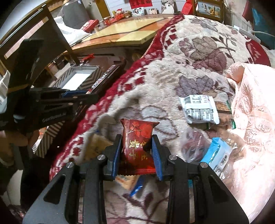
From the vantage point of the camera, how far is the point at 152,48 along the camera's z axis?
354 mm

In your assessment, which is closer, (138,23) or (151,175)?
(151,175)

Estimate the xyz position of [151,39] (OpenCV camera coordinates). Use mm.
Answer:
(80, -374, 447)

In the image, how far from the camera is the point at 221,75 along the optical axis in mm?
232

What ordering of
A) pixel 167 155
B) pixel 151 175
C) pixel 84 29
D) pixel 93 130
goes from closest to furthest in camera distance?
pixel 167 155, pixel 151 175, pixel 93 130, pixel 84 29

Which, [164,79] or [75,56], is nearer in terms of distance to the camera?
[164,79]

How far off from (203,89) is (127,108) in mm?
188

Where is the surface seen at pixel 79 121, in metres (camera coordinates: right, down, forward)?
(-0.154, 0.023, 0.261)

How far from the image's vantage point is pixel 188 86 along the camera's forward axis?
0.222m

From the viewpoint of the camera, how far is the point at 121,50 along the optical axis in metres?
0.529

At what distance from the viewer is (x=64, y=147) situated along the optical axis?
9.04 inches

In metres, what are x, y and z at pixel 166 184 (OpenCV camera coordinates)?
(0.047, 0.112, 0.136)

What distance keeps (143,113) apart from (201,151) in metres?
0.130

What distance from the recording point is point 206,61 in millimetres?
254

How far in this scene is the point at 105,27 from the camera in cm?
104.6

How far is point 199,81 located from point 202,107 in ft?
0.337

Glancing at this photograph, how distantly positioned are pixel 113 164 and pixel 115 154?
0.011m

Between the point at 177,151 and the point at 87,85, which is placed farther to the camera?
the point at 87,85

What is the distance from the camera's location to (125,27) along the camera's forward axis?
678mm

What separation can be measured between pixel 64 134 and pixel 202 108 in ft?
1.098

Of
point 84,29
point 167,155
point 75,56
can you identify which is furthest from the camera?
point 84,29

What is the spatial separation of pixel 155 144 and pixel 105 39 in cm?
72.9

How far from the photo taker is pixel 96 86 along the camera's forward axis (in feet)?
0.603
